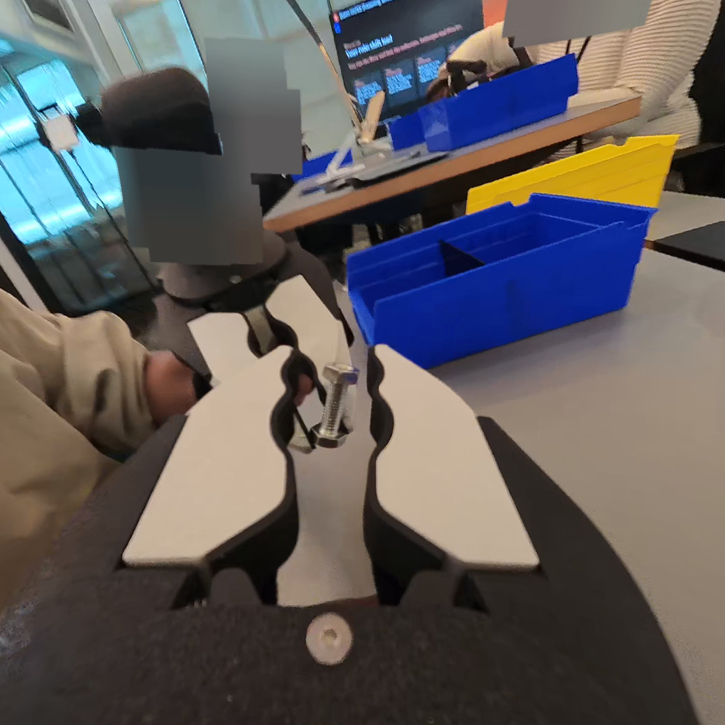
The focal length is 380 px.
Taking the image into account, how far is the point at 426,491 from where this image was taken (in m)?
0.074

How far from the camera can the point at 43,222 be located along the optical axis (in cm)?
405.0

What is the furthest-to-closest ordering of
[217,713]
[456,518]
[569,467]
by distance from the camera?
[569,467] → [456,518] → [217,713]

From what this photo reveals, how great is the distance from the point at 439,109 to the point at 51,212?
16.330ft

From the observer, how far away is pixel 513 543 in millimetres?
66

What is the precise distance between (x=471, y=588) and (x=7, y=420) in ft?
1.450

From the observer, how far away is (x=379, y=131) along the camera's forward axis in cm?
369.2

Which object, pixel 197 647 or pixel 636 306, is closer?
pixel 197 647

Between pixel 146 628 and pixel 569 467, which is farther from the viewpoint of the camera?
pixel 569 467

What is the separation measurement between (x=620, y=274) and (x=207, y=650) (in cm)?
48.1

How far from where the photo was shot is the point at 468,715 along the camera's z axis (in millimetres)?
42

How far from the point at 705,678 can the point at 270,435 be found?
0.747ft

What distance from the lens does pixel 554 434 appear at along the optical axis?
31.1cm

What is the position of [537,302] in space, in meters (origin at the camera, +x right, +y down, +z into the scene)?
(0.180, -0.061, 0.413)

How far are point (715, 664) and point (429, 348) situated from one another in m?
0.300

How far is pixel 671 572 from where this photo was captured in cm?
21.0

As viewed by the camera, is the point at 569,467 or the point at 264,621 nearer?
the point at 264,621

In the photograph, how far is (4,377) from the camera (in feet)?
1.099

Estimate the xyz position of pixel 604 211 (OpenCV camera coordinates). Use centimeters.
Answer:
(26.4, -16.4, 44.7)

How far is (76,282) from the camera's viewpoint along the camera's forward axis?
3.933m

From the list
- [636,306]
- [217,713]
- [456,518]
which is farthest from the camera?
[636,306]

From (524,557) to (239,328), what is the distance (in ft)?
0.511

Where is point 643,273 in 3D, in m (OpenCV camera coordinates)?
(0.343, -0.108, 0.499)
